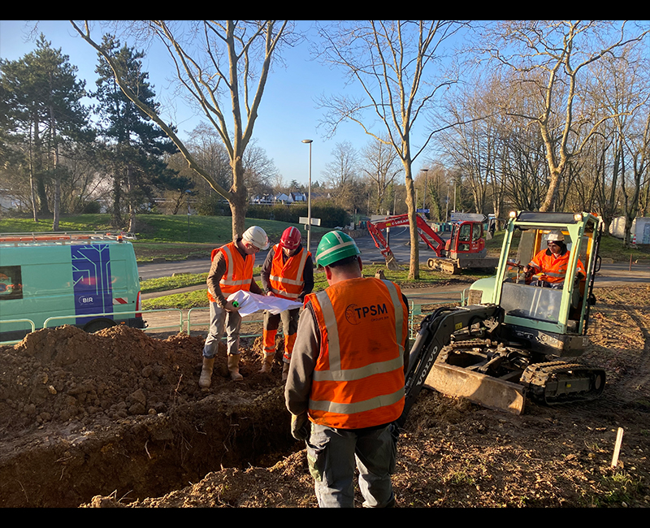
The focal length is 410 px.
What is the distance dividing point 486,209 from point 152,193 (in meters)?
43.2

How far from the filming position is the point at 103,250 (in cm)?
927

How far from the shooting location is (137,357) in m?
5.89

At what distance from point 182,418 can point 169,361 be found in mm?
1293

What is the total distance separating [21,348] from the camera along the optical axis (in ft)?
18.3

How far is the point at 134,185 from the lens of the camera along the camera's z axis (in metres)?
34.5

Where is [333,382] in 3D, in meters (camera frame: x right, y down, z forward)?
(0.05, 0.73, 2.56)

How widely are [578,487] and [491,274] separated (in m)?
18.4

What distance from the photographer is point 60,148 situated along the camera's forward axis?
3192 centimetres

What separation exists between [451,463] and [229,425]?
2755 mm

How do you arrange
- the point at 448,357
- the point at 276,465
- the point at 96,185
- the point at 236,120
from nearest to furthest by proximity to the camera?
the point at 276,465
the point at 448,357
the point at 236,120
the point at 96,185

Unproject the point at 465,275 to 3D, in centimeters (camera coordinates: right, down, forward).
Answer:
(684, 57, 2022)

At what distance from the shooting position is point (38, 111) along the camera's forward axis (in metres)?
28.7

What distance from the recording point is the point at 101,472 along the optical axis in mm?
4473

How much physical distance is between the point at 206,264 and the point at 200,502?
75.6 ft

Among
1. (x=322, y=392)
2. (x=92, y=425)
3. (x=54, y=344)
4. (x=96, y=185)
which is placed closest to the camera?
(x=322, y=392)

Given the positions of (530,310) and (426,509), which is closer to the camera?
(426,509)

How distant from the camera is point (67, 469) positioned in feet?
14.2

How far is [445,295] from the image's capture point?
15.4 m

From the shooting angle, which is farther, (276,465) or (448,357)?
(448,357)

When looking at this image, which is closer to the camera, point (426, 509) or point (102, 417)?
point (426, 509)

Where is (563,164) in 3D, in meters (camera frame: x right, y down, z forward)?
(9.87, -4.12, 17.16)

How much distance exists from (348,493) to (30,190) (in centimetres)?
4361
